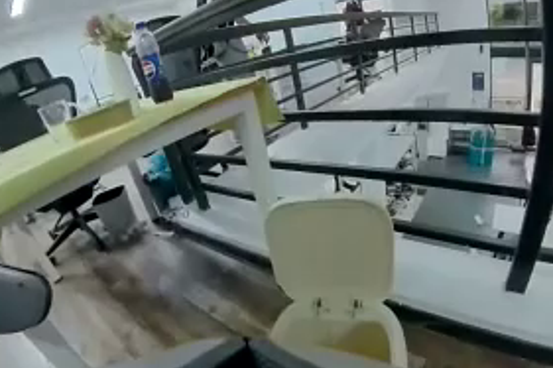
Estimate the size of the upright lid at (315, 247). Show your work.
Actual size ≈ 17.8 cm
Endpoints: (270, 247), (392, 247)
Size in the image = 392 - 270 = 122 px
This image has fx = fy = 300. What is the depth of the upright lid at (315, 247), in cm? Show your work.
Depth = focal length * actual size / size in the image = 300 * 17.8 / 122 = 43.8 cm
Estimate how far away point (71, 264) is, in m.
1.66
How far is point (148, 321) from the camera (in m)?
1.11
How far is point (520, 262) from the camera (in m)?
0.61
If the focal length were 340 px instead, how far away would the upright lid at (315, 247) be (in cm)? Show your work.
Depth = focal length * actual size / size in the image = 340 * 17.8 / 122 = 49.6 cm
